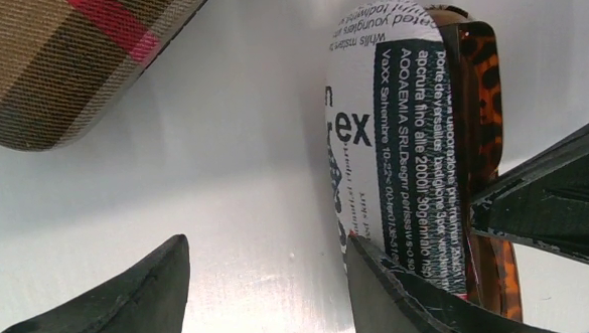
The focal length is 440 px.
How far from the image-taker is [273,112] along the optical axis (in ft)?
0.595

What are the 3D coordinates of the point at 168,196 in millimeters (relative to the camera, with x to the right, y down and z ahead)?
(-51, 12, 172)

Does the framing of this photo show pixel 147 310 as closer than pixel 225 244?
Yes

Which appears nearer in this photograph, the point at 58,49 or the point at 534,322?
the point at 58,49

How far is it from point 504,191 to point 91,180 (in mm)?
161

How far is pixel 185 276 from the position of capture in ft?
0.440

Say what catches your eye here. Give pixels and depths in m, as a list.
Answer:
- case (392, 141): 0.123 m
- sunglasses (488, 80): 0.167 m

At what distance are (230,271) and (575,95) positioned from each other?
0.197 m

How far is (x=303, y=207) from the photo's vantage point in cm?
19.2

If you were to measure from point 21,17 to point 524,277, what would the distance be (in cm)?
25.8

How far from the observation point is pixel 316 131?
0.189 meters

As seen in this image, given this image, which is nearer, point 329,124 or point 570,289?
point 329,124

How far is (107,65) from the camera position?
126mm

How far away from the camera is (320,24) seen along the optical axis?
0.600ft

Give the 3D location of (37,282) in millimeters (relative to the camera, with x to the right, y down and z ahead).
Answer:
(-99, 45, 160)

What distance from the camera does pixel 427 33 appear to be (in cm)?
11.9

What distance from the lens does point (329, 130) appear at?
14.0cm

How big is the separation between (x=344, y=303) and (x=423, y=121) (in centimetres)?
11.6
